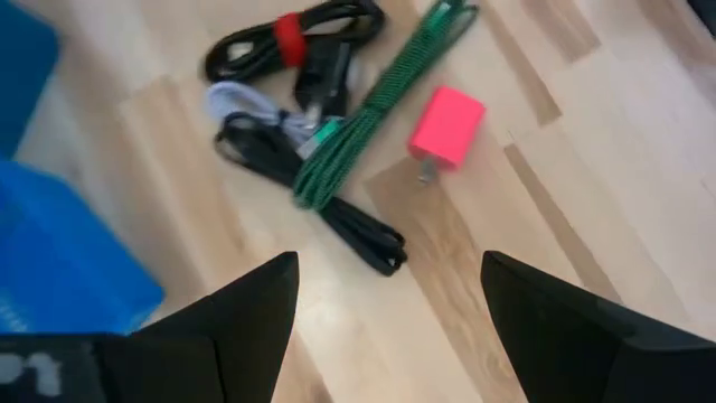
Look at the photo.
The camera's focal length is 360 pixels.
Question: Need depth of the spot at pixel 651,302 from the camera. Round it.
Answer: The camera is 0.22 m from the spot at pixel 651,302.

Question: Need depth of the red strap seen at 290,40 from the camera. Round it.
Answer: The camera is 0.23 m from the red strap seen at 290,40.

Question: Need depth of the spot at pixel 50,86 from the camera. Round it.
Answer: The camera is 0.28 m from the spot at pixel 50,86.

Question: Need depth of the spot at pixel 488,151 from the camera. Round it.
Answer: The camera is 0.24 m from the spot at pixel 488,151.

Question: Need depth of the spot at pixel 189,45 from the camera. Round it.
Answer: The camera is 0.27 m from the spot at pixel 189,45.

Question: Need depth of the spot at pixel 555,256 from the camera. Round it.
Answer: The camera is 0.23 m from the spot at pixel 555,256.

